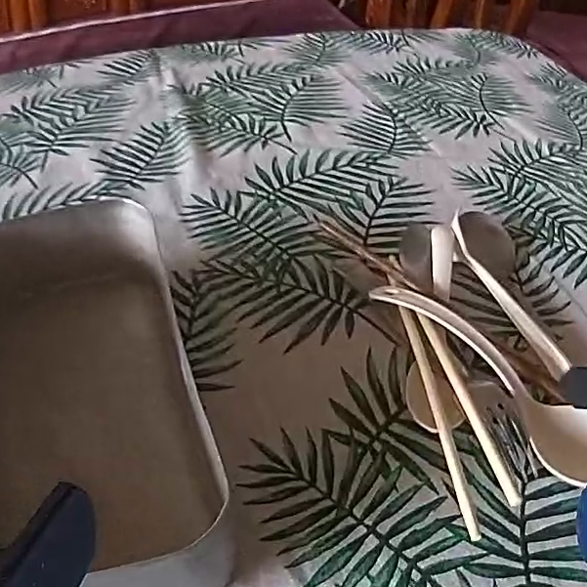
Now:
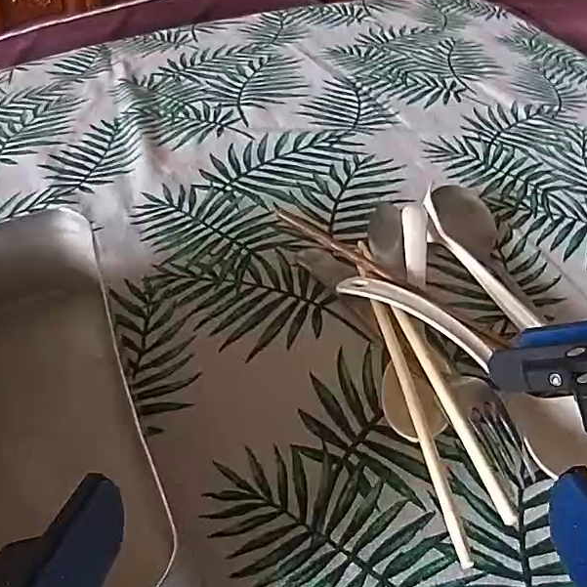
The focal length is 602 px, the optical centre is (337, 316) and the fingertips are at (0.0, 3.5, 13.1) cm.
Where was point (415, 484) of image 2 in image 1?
[431, 471]
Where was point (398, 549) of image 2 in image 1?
[412, 526]
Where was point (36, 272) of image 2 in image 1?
[94, 257]
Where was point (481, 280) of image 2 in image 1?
[499, 299]
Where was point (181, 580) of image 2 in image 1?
[220, 536]
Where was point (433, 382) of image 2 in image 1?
[452, 383]
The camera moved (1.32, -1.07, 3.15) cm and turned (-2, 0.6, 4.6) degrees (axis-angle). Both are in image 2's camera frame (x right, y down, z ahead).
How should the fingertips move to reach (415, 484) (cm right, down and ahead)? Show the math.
Same point in image 1: (431, 471)
Lens distortion: small
Without the rotation = (431, 471) rotated by (2, -0.6, -4.6) degrees = (435, 441)
Shift in y = 441 - 484 = -43 px
Pixels from centre = 441 - 316 = 125 px
Depth = (focal length * move down - pixels from centre * move ahead) / shift = (602 * (-1.07) - 125 * 3.15) / (-43) = (-644.14 - 393.75) / (-43) = -1037.89 / (-43) = 24.1 cm
Right of the camera: about 3.2 cm
Down from the camera: about 7.0 cm
Offset = (right, down, depth) - fingertips = (3.2, 7.0, 24.1) - (0.0, 3.5, 13.1) = (3.2, 3.5, 11.0) cm
Between the fingers? no
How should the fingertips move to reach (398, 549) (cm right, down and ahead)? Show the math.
Same point in image 1: (412, 526)
Lens distortion: noticeable, but triangulation still works here
Without the rotation = (412, 526) rotated by (2, -0.6, -4.6) degrees = (420, 496)
Shift in y = 496 - 549 = -53 px
Pixels from centre = 496 - 316 = 180 px
Depth = (focal length * move down - pixels from centre * move ahead) / shift = (602 * (-1.07) - 180 * 3.15) / (-53) = (-644.14 - 567) / (-53) = -1211.14 / (-53) = 22.9 cm
Right of the camera: about 2.4 cm
Down from the camera: about 9.3 cm
Offset = (right, down, depth) - fingertips = (2.4, 9.3, 22.9) - (0.0, 3.5, 13.1) = (2.4, 5.8, 9.8) cm
Between the fingers? no
